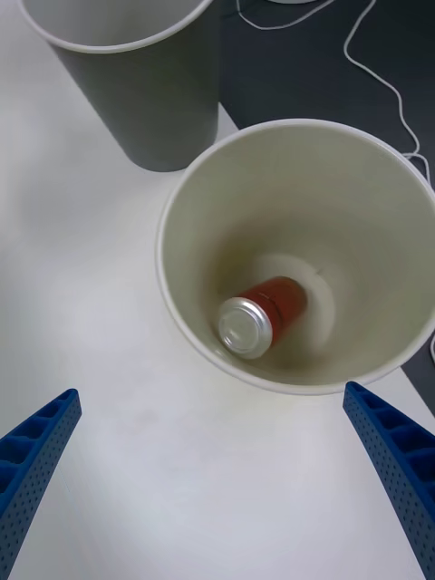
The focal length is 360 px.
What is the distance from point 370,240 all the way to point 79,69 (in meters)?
0.33

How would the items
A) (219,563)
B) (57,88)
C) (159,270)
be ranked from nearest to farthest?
1. (159,270)
2. (219,563)
3. (57,88)

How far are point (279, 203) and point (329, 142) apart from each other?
0.09 metres

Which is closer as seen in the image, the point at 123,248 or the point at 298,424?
the point at 298,424

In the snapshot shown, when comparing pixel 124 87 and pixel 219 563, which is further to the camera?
pixel 219 563

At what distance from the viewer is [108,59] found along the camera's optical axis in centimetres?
32.0

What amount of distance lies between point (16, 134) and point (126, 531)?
0.63 meters

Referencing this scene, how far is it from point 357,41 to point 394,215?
55.8 centimetres

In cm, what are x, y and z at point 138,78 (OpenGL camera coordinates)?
(-7.5, 21.4, -35.1)

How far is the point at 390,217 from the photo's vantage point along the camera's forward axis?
1.001ft

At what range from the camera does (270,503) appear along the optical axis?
1.380ft

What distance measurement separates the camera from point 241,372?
0.23m

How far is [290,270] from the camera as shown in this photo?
0.47 metres

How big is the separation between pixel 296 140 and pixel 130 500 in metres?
0.44

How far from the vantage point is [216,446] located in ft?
1.46

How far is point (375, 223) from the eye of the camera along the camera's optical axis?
325mm

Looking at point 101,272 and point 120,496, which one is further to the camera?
point 101,272

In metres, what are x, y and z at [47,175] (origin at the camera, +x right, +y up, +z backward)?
(-0.270, 0.191, -0.575)

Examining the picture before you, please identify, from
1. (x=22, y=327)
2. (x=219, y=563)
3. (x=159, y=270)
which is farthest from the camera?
(x=22, y=327)

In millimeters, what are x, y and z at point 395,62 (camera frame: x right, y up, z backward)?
(332, 422, -643)

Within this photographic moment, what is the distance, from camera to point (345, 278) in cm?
42.2

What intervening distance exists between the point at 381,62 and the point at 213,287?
561 mm

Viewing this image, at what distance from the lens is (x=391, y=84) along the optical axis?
0.63 metres
